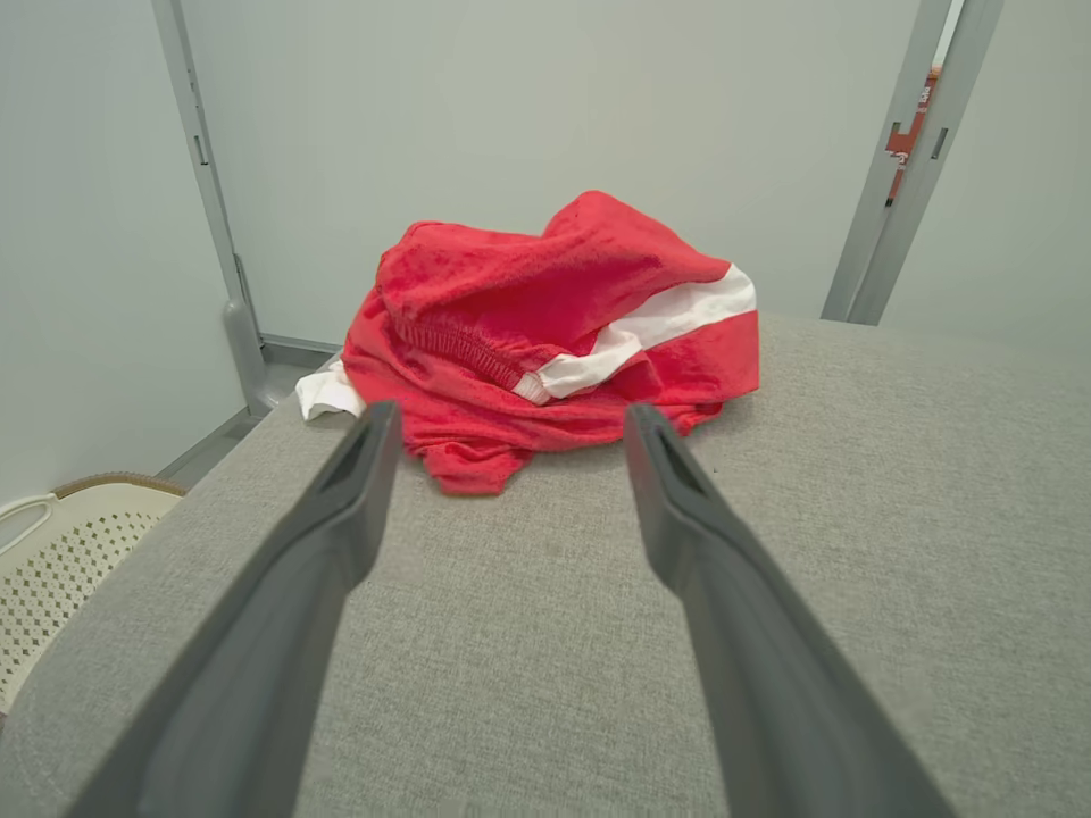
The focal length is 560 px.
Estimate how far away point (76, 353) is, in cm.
57.9
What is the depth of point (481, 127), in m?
0.759
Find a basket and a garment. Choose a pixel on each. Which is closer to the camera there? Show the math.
Basket: pixel (31, 579), depth: about 56.7 cm
Garment: pixel (554, 330), depth: about 30.3 cm
Compare the depths: 30.3 < 56.7
Closer to the camera: garment
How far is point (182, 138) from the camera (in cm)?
65.0
